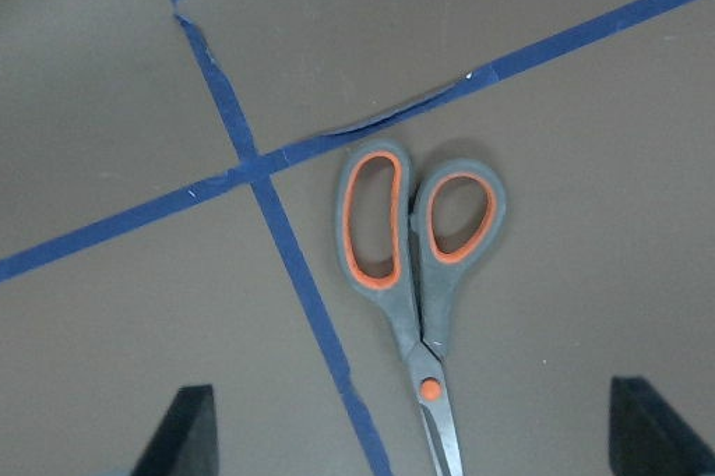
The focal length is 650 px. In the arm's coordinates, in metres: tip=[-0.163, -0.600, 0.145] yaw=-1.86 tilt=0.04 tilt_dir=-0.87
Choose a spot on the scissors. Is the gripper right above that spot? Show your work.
Scissors: at (415, 295)
Spot straight below the gripper: (381, 262)
Error right in the picture ≈ 0.016 m
Error up in the picture ≈ -0.015 m
Picture right, in the arm's axes = (cos(yaw), sin(yaw)) = (cos(-1.86), sin(-1.86)) = (-0.285, -0.958)
Picture up, in the arm's axes = (-sin(yaw), cos(yaw)) = (0.958, -0.285)
Move = error right × picture right + error up × picture up = 0.016 × (-0.285, -0.958) + (-0.015) × (0.958, -0.285) = (-0.019, -0.011) m
New position = tip + move = (-0.163, -0.600) + (-0.019, -0.011) = (-0.182, -0.611) m
Length of the move = √((-0.019)² + (-0.011)²) = 0.022 m
Lined up (within 0.02 m)? 0.022 ≥ 0.02, so no
